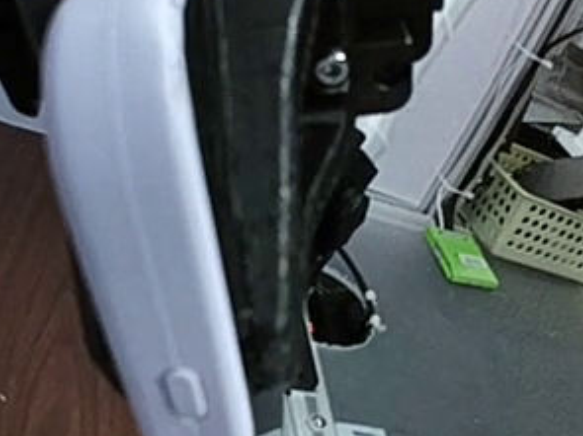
Using depth, how far is point (271, 310) from point (342, 298) in cm? Just the number.
47.7

What's the range from the camera to point (273, 356) in cm? Just the number.
7.2

Verify: point (562, 269) has smaller depth from the camera than point (271, 310). Yes or no?
no

depth of point (301, 294)
Answer in cm. Just the number.
8.4

Tell me the distance from the camera to point (362, 172). Answer in cm. Just the number.
42.5

Say the depth of point (491, 12). Answer in cm. Just the number.
63.2

How far does point (562, 269) sit from point (301, 294) in cm? Just the number.
74.7

